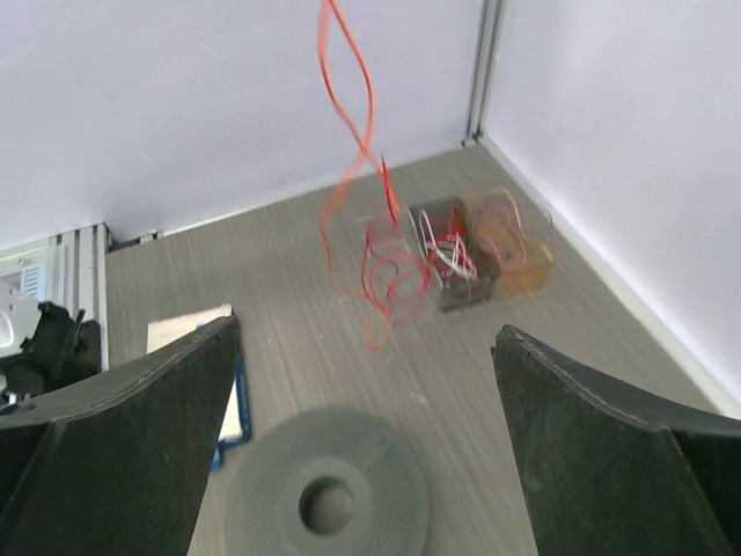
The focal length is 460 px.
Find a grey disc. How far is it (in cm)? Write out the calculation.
Pixel: (336, 458)
Opposite edges: (233, 481), (424, 481)
Size in the image = 424 - 233 = 191 px
True size: about 19.3 cm
Depth = focal length * true size / size in the image = 460 * 19.3 / 191 = 46.5 cm
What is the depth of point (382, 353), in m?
0.613
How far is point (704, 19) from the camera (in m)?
0.457
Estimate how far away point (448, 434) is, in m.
0.543
